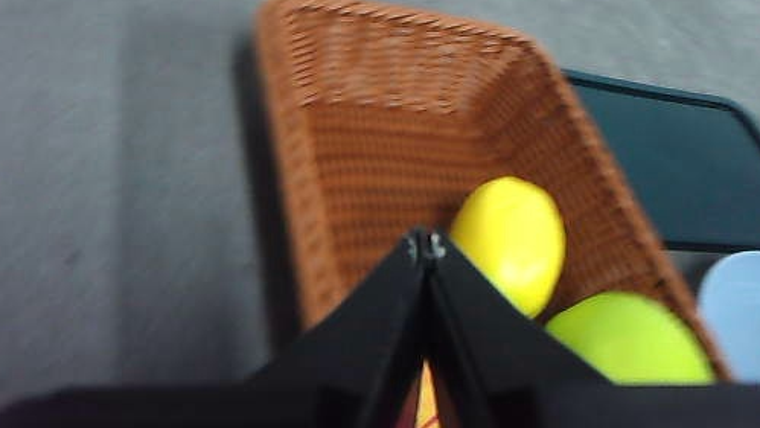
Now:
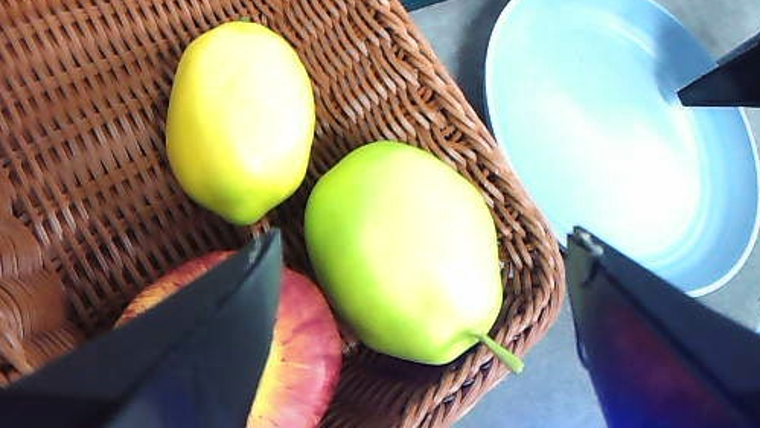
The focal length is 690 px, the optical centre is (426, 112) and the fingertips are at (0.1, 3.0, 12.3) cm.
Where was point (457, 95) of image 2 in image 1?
[681, 286]
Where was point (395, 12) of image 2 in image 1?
[634, 210]
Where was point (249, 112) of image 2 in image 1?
[517, 233]
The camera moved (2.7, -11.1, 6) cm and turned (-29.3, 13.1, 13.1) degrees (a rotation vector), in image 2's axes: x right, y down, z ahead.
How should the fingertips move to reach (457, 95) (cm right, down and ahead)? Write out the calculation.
Match in image 1: (681, 286)
Lens distortion: small
Corrected for the turn = (681, 286) rotated by (29.3, -13.1, -13.1) degrees = (505, -116)
Shift in y = -116 - 95 = -211 px
Pixels from centre = -116 - 112 = -228 px
Depth = (focal length * move down - pixels from centre * move ahead) / shift = (690 * (-11.1) - (-228) * 6) / (-211) = (-7659 - (-1368)) / (-211) = -6291 / (-211) = 29.8 cm
Right of the camera = (x - centre x) * depth / focal length = (457 - 426) * 29.8 / 690 = 1.3 cm
Down from the camera = (y - centre y) * depth / focal length = (95 - 112) * 29.8 / 690 = -0.7 cm
Offset = (right, down, depth) - fingertips = (1.3, -0.7, 29.8) - (0.1, 3.0, 12.3) = (1.2, -3.7, 17.5) cm
Would the fingertips close on that exact spot? no
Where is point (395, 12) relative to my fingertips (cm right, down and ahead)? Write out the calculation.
Match in image 1: (634, 210)
Lens distortion: small
Corrected for the turn = (634, 210) rotated by (29.3, -13.1, -13.1) degrees = (452, -185)
Shift in y = -185 - 12 = -197 px
Pixels from centre = -185 - 112 = -297 px
Depth = (focal length * move down - pixels from centre * move ahead) / shift = (690 * (-11.1) - (-297) * 6) / (-197) = (-7659 - (-1782)) / (-197) = -5877 / (-197) = 29.8 cm
Right of the camera = (x - centre x) * depth / focal length = (395 - 426) * 29.8 / 690 = -1.3 cm
Down from the camera = (y - centre y) * depth / focal length = (12 - 112) * 29.8 / 690 = -4.3 cm
Offset = (right, down, depth) - fingertips = (-1.3, -4.3, 29.8) - (0.1, 3.0, 12.3) = (-1.4, -7.3, 17.5) cm
Would the fingertips close on that exact spot? no
